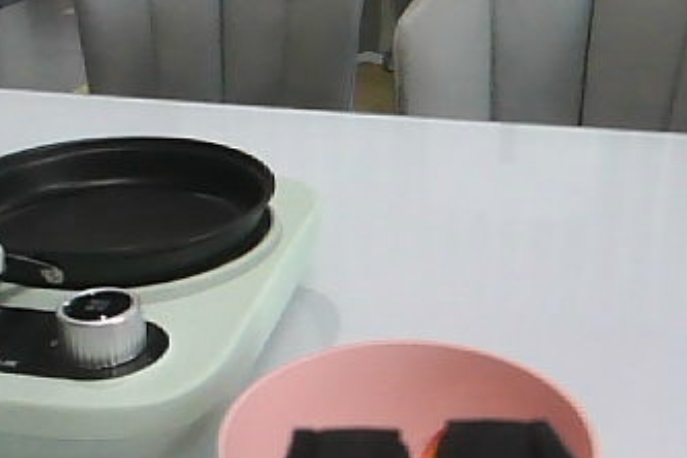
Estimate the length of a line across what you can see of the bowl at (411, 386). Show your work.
Actual size: about 13.5 cm
Opposite edges: (218, 443), (568, 394)
Size in the image = sqrt((568 - 218)^2 + (443 - 394)^2) = 353 px
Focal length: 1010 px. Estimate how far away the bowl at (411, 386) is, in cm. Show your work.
Depth = focal length * actual size / size in the image = 1010 * 13.5 / 353 = 38.6 cm
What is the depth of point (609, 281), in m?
0.62
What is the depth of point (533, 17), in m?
1.33
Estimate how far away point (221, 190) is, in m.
0.57
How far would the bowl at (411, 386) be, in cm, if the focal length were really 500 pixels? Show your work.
Depth = focal length * actual size / size in the image = 500 * 13.5 / 353 = 19.1 cm
